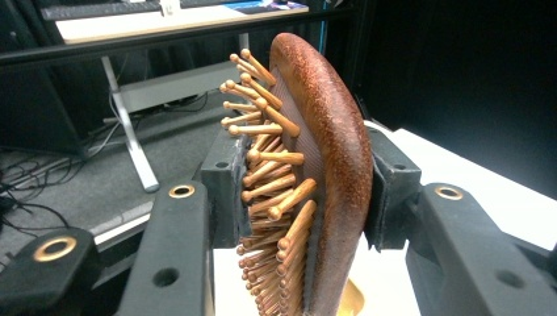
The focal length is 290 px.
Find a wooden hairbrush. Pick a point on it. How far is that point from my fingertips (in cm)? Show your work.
Where the fingertips would meet: at (291, 145), depth ≈ 10.8 cm
Wooden hairbrush: at (306, 194), depth ≈ 8.7 cm
Forward = object depth - fingertip depth = 8.7 - 10.8 = -2.1 cm
Right of the fingertips ≈ 0.4 cm
Down from the fingertips ≈ 1.6 cm
Distance = sqrt(forward^2 + right^2 + down^2) = sqrt((-2.1)^2 + 0.4^2 + 1.6^2) = 2.7 cm
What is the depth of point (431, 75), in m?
1.159
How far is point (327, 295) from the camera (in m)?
0.091
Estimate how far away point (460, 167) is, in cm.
50.8
